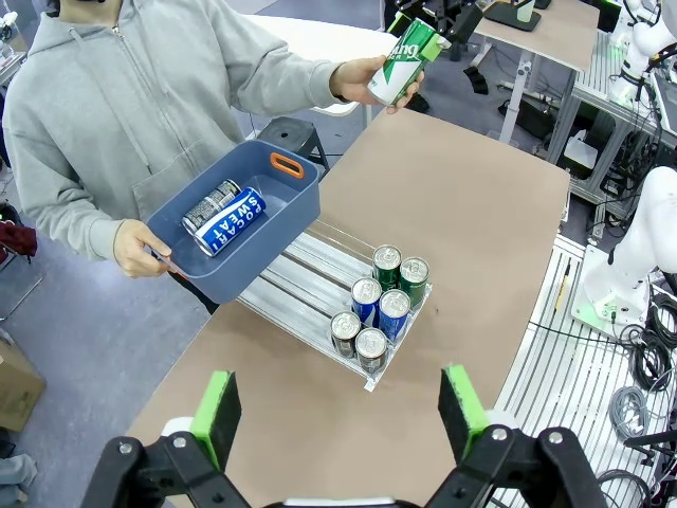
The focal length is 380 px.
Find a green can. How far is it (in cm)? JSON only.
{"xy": [415, 270], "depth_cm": 65.2}
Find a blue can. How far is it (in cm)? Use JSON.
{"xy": [229, 222], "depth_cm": 62.3}
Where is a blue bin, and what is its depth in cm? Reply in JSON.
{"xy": [282, 177], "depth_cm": 70.5}
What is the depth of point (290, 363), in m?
0.725
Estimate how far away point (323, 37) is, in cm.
143.1
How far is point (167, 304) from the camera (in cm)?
182.7
